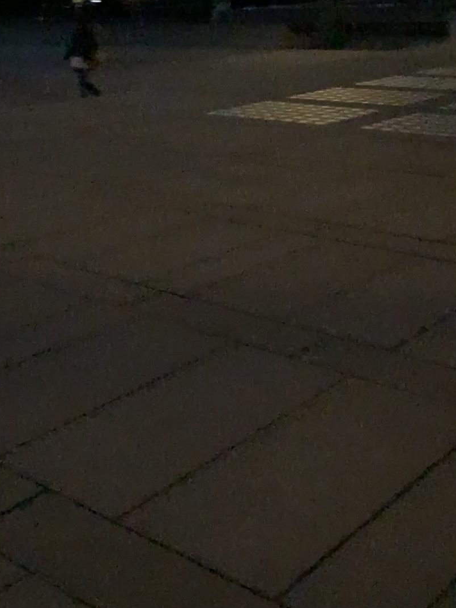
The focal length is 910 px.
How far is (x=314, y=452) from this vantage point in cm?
386

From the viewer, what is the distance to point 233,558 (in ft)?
10.3

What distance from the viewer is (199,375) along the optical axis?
4.59 metres

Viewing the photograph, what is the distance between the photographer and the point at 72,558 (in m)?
3.13

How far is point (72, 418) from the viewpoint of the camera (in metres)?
4.15

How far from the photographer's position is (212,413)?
13.8 ft

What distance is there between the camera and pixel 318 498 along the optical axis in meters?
3.51
